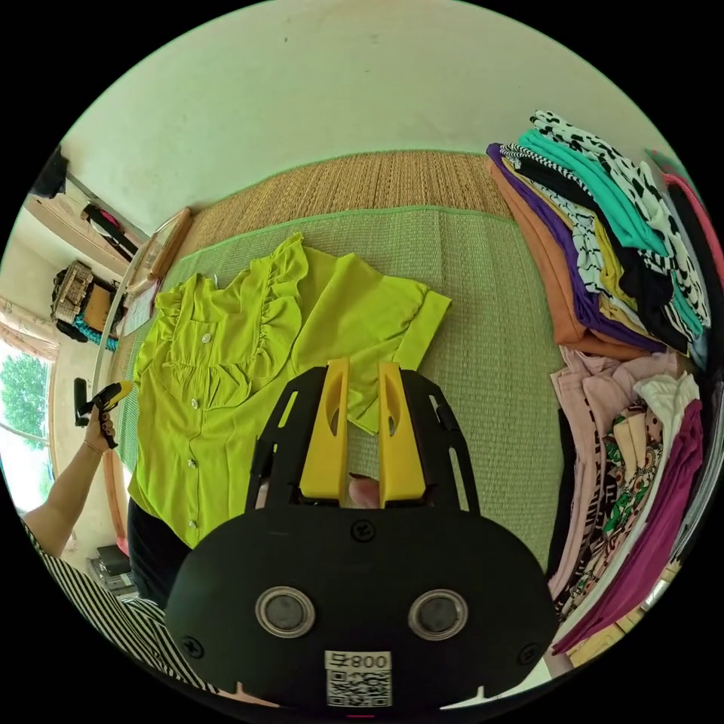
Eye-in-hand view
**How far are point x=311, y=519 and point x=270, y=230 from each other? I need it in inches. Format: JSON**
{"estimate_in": 25.1}

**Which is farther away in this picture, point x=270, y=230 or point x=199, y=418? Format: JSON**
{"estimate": "point x=270, y=230"}

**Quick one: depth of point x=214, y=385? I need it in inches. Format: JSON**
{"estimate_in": 15.5}

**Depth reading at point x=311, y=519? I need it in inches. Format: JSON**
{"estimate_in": 1.8}

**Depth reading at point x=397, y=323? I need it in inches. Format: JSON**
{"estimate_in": 12.5}

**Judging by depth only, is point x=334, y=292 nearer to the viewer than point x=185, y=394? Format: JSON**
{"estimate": true}

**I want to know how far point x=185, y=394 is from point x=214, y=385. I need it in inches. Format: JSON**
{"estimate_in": 5.1}

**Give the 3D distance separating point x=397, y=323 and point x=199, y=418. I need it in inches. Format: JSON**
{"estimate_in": 18.4}

